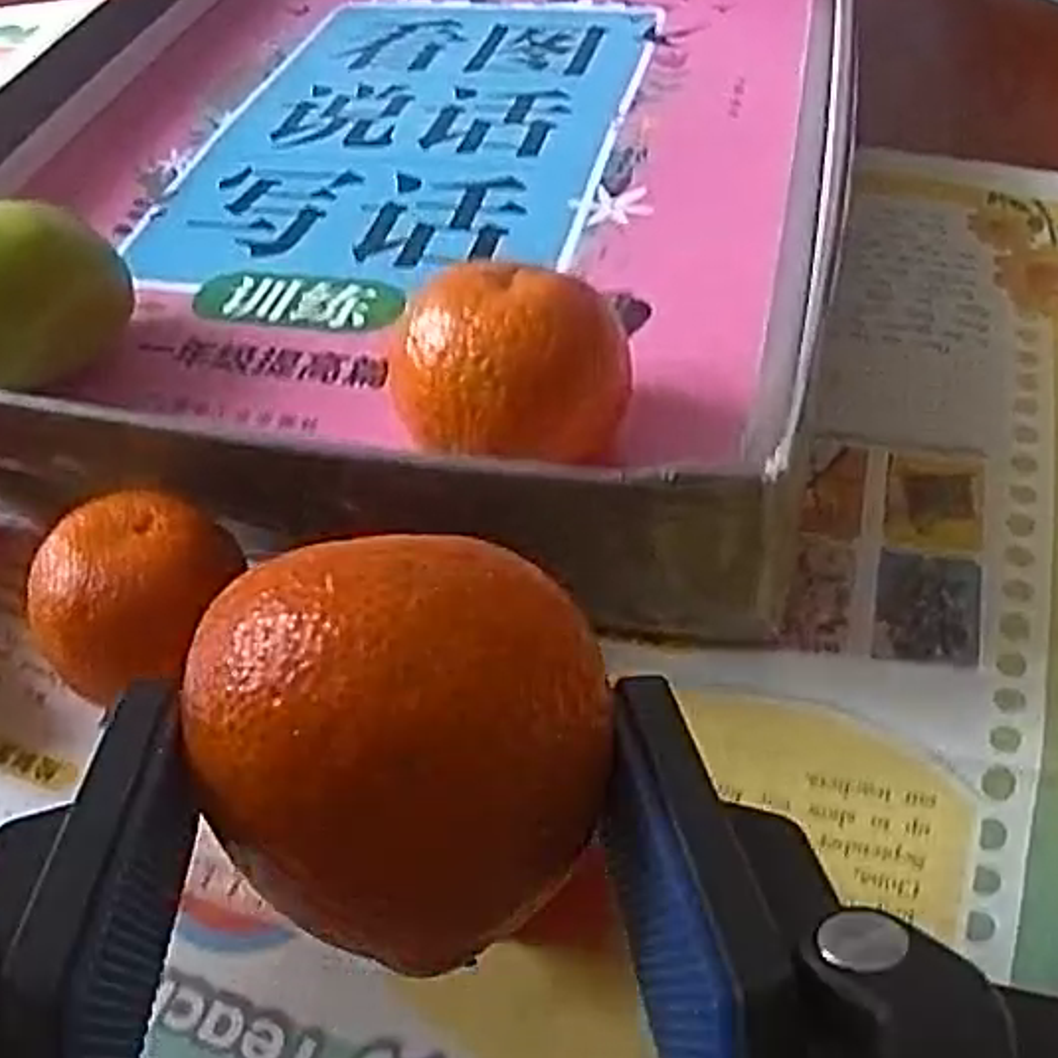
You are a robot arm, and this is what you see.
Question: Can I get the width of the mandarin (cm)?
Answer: 4.0 cm

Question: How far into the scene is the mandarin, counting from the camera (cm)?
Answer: 10.0 cm

